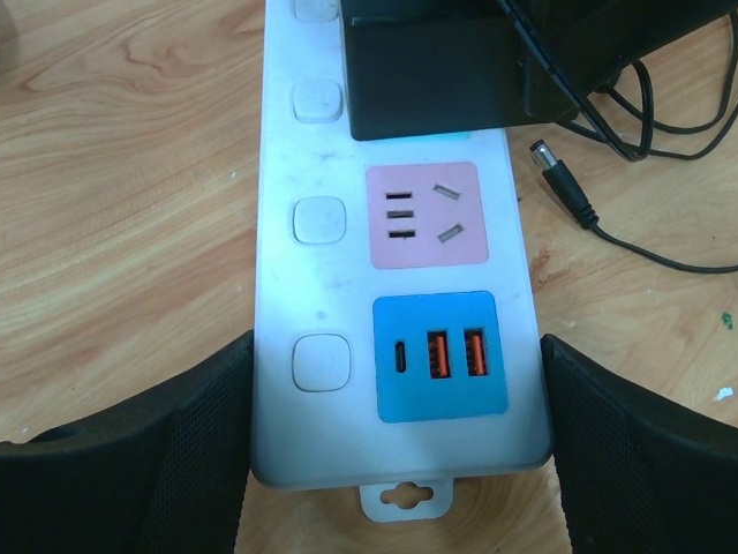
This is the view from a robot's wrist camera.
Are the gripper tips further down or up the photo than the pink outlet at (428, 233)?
down
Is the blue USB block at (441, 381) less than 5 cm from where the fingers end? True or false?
true
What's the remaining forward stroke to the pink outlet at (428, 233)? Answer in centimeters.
2.1 cm
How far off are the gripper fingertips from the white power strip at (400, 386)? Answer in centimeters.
2.2 cm
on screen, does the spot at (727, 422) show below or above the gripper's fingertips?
below
